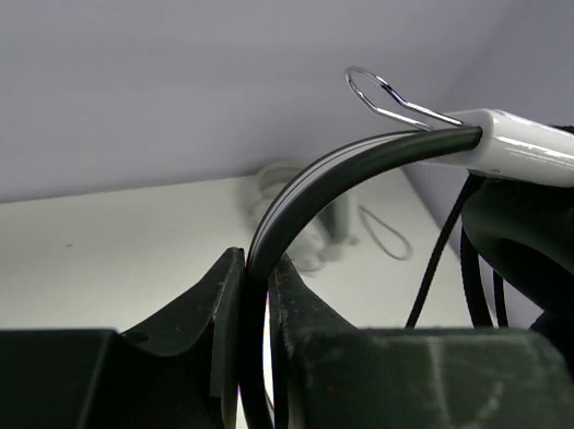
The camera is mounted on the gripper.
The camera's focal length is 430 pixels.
Input: Say the depth of the point at <39, 230>.
(A) 109.0 centimetres
(B) 185.6 centimetres
(C) 37.5 centimetres
(D) 64.0 centimetres
Output: (D) 64.0 centimetres
Input: which one closer to camera, the point at <395, 20> or the point at <112, 71>?
(A) the point at <112, 71>
(B) the point at <395, 20>
Output: (A) the point at <112, 71>
Input: Could you check which is nearer to the camera, the point at <150, 222> or the point at <381, 207>?
(A) the point at <381, 207>
(B) the point at <150, 222>
Output: (B) the point at <150, 222>
Input: How far is the point at <112, 71> away from the point at <381, 207>?
(A) 22.3 centimetres
(B) 59.1 centimetres
(C) 36.3 centimetres
Output: (B) 59.1 centimetres
